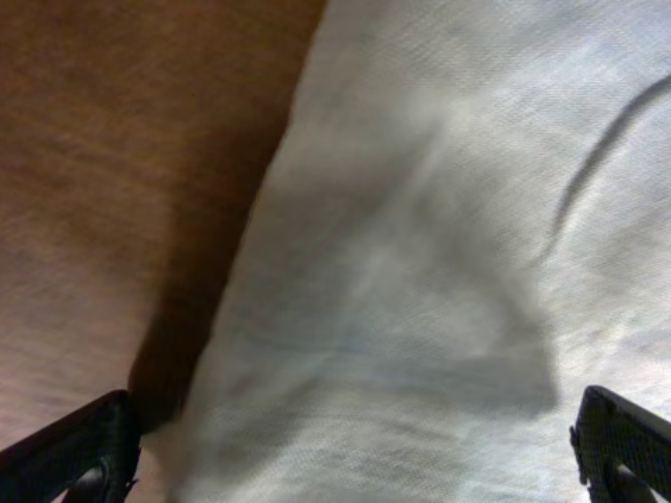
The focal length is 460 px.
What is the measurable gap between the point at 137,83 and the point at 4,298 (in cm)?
5.1

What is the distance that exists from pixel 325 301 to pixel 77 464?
51 mm

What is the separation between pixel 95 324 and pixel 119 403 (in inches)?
0.68

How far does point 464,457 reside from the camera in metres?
0.103

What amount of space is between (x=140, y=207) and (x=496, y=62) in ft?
0.261

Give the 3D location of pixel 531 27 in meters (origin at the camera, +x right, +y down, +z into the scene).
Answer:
(0.041, -0.047, 0.092)

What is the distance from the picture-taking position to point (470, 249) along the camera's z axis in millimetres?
98

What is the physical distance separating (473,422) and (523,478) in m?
0.020

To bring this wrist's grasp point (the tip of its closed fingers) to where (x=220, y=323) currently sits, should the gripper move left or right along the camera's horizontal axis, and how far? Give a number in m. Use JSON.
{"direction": "left", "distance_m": 0.029}

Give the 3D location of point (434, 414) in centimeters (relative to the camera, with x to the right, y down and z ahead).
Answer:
(2.2, 3.7, 10.1)

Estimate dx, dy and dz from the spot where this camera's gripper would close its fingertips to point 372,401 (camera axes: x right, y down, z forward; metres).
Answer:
(0.004, -0.001, 0.003)

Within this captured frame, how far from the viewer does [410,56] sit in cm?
9.0

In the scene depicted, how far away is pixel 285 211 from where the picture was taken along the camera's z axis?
0.311 ft

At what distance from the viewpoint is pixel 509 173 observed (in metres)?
0.097

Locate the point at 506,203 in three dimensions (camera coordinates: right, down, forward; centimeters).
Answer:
(3.8, -1.1, 9.8)

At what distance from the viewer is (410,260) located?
0.316ft

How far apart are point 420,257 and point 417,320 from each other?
0.55 inches

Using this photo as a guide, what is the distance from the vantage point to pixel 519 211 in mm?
98

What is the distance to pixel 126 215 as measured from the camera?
0.095m

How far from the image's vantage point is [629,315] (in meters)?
0.105

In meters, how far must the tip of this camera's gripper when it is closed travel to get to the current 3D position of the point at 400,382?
0.012
